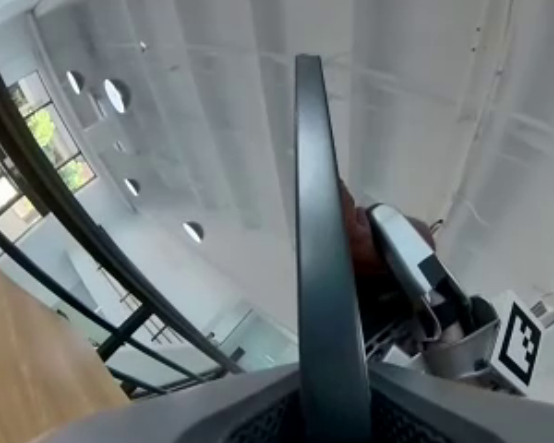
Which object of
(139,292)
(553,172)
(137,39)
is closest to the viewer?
(139,292)

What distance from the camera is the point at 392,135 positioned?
276.4cm

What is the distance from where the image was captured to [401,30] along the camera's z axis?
2004 millimetres

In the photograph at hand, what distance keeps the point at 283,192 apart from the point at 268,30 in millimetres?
2611

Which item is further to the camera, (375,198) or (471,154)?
(375,198)

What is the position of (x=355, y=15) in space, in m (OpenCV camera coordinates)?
(0.646, -1.906, 2.178)

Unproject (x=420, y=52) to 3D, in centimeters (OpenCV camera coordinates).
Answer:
(118.0, -149.2, 201.2)

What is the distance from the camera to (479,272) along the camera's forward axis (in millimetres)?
2941

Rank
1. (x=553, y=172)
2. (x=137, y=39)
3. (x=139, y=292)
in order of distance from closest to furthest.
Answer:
(x=139, y=292) → (x=553, y=172) → (x=137, y=39)

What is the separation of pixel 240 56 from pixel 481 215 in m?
3.599

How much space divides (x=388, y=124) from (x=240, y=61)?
2225 millimetres

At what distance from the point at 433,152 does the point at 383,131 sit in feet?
1.932

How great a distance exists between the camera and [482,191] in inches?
91.47

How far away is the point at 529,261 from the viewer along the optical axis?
7.613ft

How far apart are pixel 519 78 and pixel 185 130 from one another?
5201 millimetres

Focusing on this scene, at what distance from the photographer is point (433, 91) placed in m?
2.143

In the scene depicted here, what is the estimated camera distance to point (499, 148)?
1967 mm

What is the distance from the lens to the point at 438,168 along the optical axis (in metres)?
2.579

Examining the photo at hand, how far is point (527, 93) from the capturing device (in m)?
1.530

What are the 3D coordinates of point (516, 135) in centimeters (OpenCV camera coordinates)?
(197.8, -76.0, 178.8)

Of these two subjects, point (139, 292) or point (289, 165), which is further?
point (289, 165)

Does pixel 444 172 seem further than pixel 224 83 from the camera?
No

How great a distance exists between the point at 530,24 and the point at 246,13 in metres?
3.019
